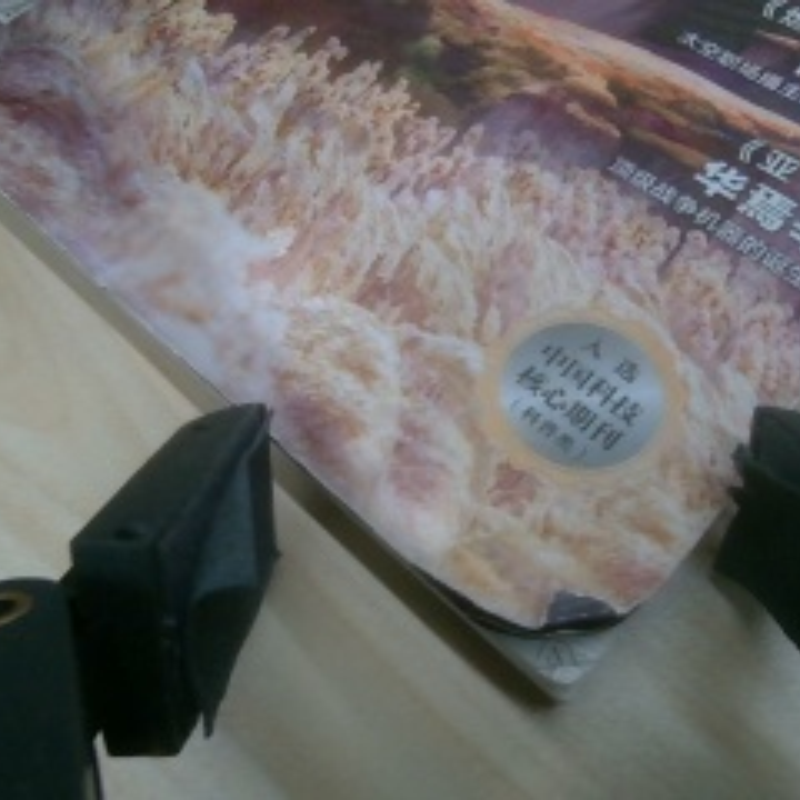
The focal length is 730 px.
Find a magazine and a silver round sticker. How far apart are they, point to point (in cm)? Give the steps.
Magazine: pixel (518, 451), depth ~ 11.6 cm
Silver round sticker: pixel (585, 398), depth ~ 11.6 cm
Difference in the image plane ~ 1.4 cm
Depth difference = 11.6 - 11.6 = 0.0 cm
Straight-line distance = sqrt(difference in the image plane**2 + depth difference**2) = sqrt(1.4**2 + 0.0**2) = 1.4 cm
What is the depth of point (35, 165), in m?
0.17
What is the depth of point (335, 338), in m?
0.14
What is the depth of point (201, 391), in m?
0.15
